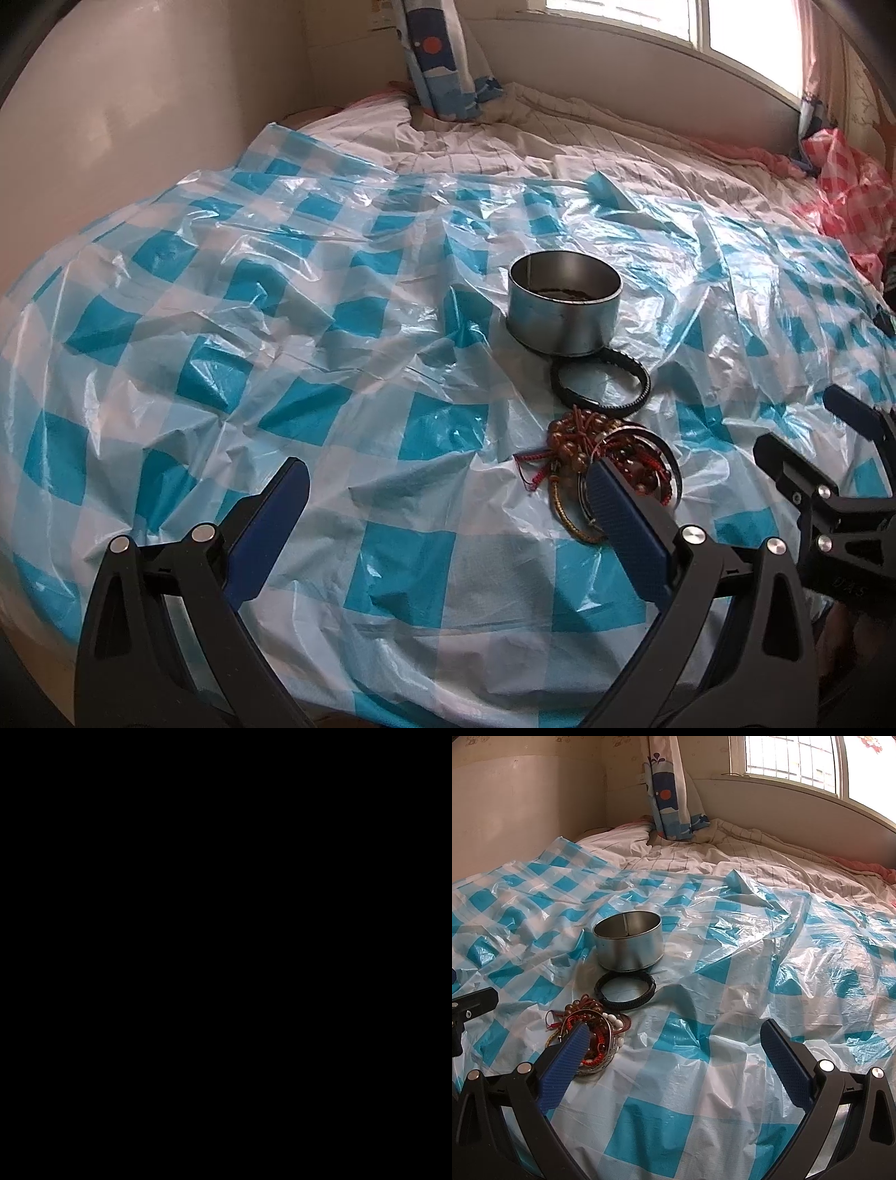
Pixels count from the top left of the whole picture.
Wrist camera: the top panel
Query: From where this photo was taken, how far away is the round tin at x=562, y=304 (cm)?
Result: ~23.5 cm.
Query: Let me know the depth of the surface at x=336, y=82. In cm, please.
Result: ~84.8 cm.
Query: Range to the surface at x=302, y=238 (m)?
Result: ~0.374 m.
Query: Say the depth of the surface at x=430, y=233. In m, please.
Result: ~0.397 m.
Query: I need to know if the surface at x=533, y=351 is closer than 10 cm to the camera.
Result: No.
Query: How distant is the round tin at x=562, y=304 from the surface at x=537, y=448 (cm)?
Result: ~10.2 cm.
